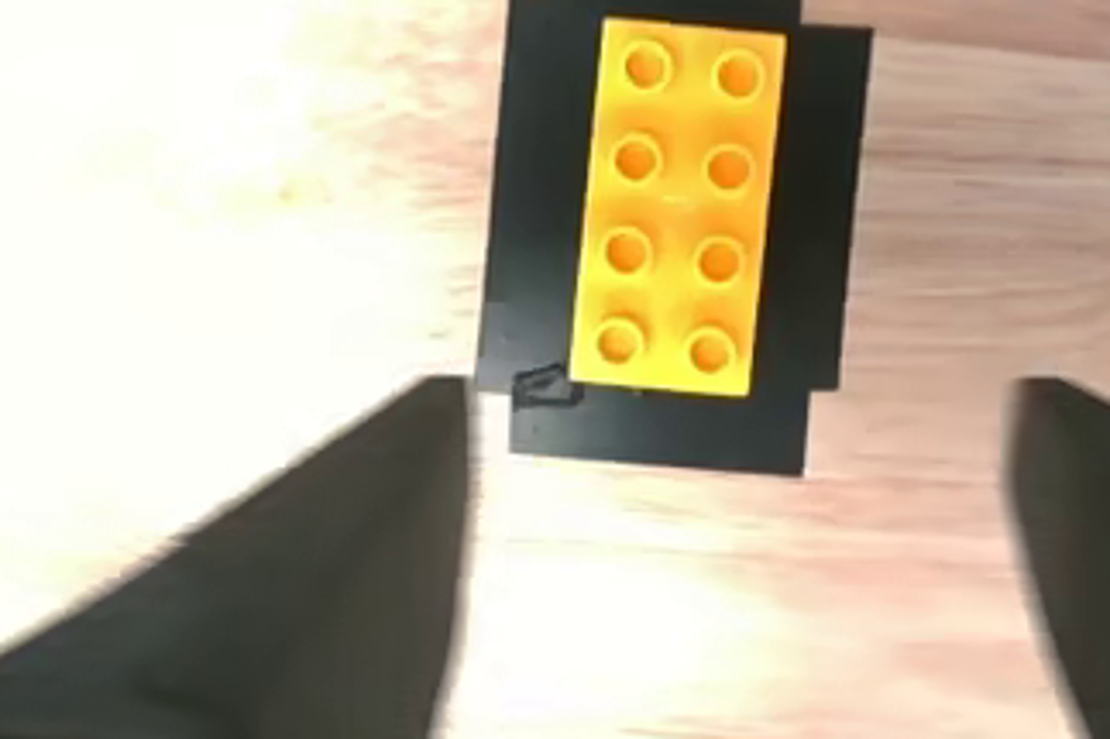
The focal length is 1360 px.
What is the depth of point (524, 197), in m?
0.262
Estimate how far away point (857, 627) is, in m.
0.268
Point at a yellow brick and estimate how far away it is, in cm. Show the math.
Position in the image: (689, 104)
Edge pixels: (657, 386), (696, 27)
Size in the image = √((696 − 657)² + (386 − 27)²) = 361 px
Actual size ≈ 6.4 cm
Depth = focal length × actual size / size in the image = 1360 × 6.4 / 361 = 24.1 cm
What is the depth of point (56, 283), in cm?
26.3
